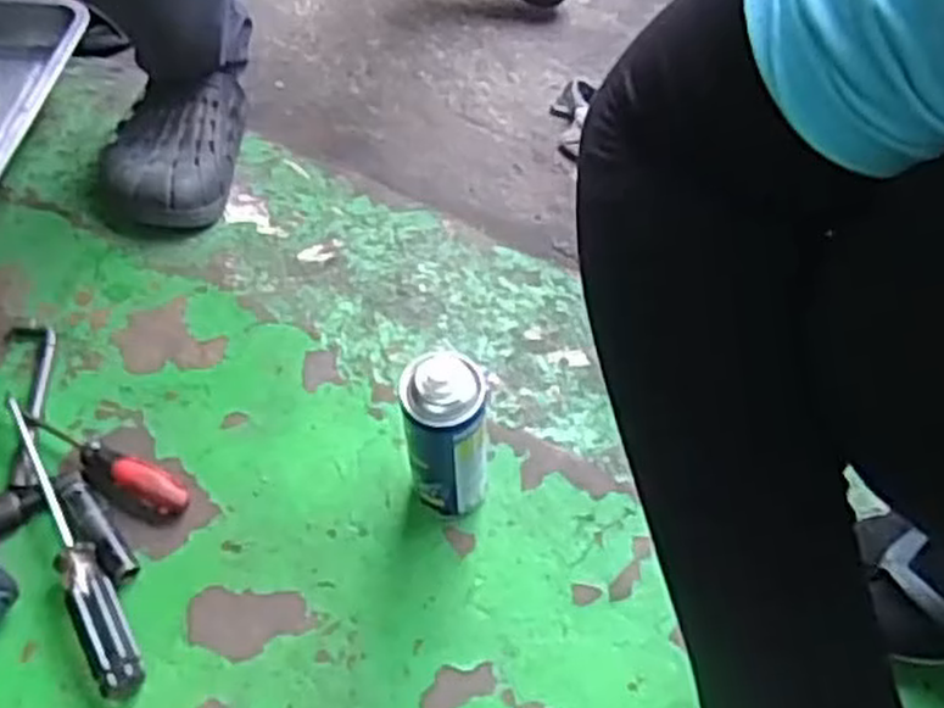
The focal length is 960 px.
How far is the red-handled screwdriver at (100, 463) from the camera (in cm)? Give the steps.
Edge pixels: (29, 426), (190, 499)
Actual size parallel to the image plane ≈ 12.5 cm
Apparent size = √((190 - 29)² + (499 - 426)²) = 177 px
Distance from the camera = focal length · actual size / apparent size = 960 · 12.5 / 177 = 67.8 cm
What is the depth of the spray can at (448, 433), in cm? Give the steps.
Edge pixels: (444, 349), (444, 516)
Actual size parallel to the image plane ≈ 10.9 cm
Apparent size = 516 - 349 = 167 px
Distance from the camera = focal length · actual size / apparent size = 960 · 10.9 / 167 = 62.7 cm
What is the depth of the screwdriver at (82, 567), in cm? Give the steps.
Edge pixels: (16, 400), (126, 699)
Actual size parallel to the image plane ≈ 21.6 cm
Apparent size = √((126 - 16)² + (699 - 400)²) = 319 px
Distance from the camera = focal length · actual size / apparent size = 960 · 21.6 / 319 = 65.0 cm
